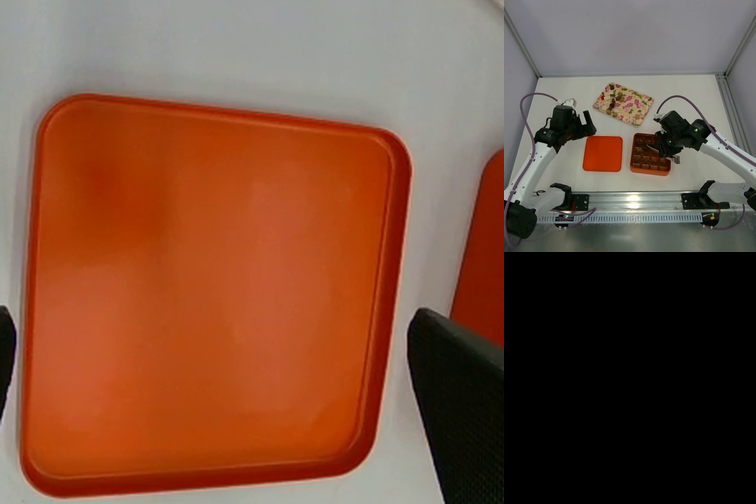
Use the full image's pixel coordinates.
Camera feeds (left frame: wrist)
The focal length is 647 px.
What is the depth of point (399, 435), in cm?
36.8
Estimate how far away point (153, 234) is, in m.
0.30
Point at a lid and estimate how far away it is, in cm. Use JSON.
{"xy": [192, 179], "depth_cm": 30.2}
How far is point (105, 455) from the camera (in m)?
0.31
